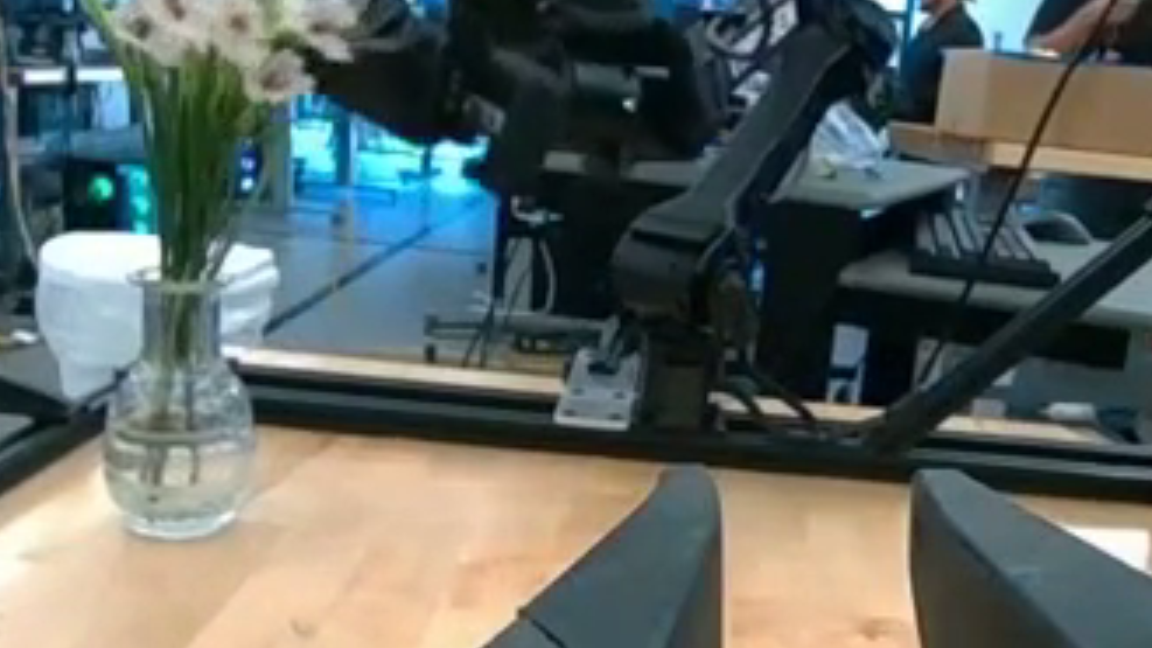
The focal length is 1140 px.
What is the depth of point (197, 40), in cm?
50.1
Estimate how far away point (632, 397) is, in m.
0.835
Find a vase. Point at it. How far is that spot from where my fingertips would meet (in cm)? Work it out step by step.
Where the fingertips would meet: at (818, 543), depth: about 11.0 cm
Vase: at (180, 425), depth: about 56.6 cm
Ahead = object depth - fingertip depth = 56.6 - 11.0 = 45.6 cm
Right of the fingertips: about -27.7 cm
Down from the fingertips: about 2.1 cm
Total distance = sqrt(ahead^2 + right^2 + down^2) = sqrt(45.6^2 + (-27.7)^2 + 2.1^2) = 53.4 cm
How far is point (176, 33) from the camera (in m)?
0.498
